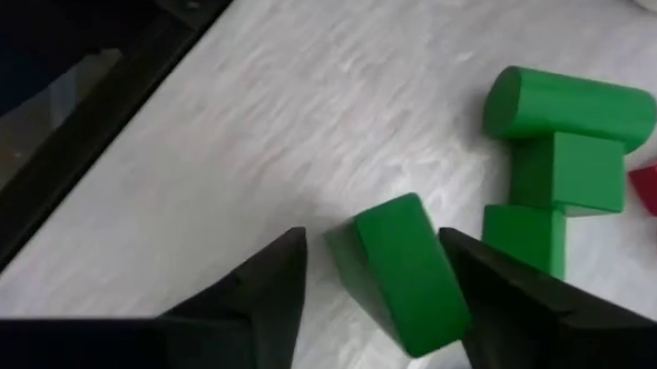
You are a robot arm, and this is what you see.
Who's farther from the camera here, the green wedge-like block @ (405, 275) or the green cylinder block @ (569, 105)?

It would be the green cylinder block.

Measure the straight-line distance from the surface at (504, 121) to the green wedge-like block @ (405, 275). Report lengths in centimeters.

approx 11.4 centimeters

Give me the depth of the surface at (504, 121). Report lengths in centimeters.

Maybe 15.3 centimeters.

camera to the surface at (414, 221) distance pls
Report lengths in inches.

It's about 2.8 inches away.

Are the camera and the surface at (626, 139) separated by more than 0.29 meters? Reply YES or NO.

NO

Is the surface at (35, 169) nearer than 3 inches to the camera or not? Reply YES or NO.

NO

